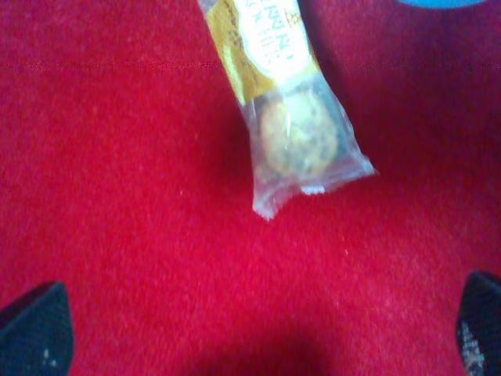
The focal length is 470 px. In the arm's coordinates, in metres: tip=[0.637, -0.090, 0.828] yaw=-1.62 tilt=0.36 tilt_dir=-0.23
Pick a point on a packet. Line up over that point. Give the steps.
Packet: at (286, 103)
Where the gripper would land: (247, 245)
Error right in the picture ~ 0.013 m
Error up in the picture ~ 0.061 m
Picture right, in the arm's axes = (cos(yaw), sin(yaw)) = (cos(-1.62), sin(-1.62)) = (-0.049, -0.999)
Picture up, in the arm's axes = (-sin(yaw), cos(yaw)) = (0.999, -0.049)
Move = error right * picture right + error up * picture up = 0.013 * (-0.049, -0.999) + 0.061 * (0.999, -0.049) = (0.060, -0.016) m
Target = tip + move = (0.637, -0.090) + (0.060, -0.016) = (0.697, -0.106) m
Length of the move = sqrt(0.060**2 + (-0.016)**2) = 0.062 m
Already lined up (within 0.02 m)? 0.062 >= 0.02, so no
